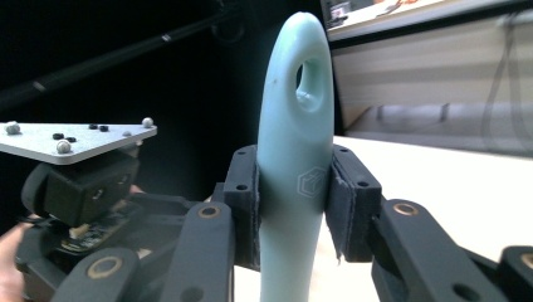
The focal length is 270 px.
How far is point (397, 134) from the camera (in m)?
1.72
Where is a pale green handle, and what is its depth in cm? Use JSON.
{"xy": [294, 141], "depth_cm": 8.3}
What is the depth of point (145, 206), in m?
0.19
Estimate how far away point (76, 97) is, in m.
1.11
